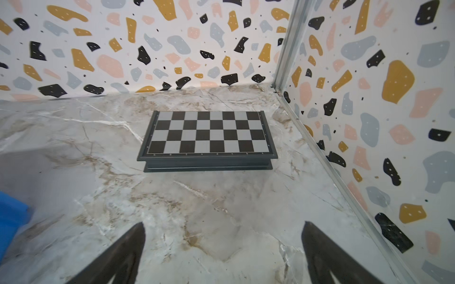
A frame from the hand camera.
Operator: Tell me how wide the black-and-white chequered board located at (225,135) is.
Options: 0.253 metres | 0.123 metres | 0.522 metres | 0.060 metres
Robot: 0.123 metres
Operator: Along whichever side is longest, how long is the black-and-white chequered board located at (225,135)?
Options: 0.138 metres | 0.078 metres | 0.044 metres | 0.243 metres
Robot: 0.243 metres
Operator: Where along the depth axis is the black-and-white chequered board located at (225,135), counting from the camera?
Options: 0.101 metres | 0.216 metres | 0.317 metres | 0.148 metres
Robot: 0.317 metres
